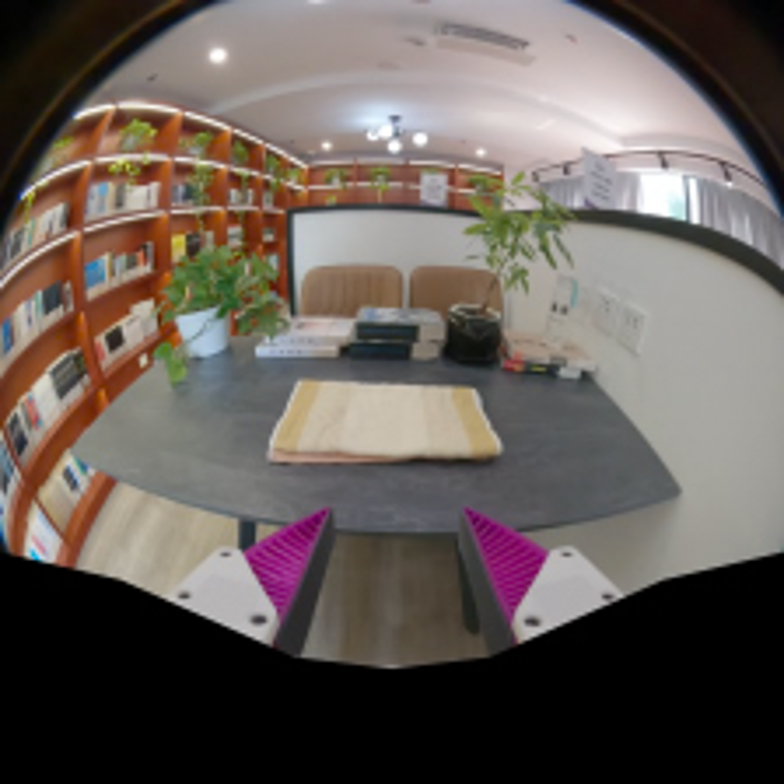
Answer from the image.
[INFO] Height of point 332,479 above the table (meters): 0.00
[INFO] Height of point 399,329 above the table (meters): 0.07
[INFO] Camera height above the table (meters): 0.30
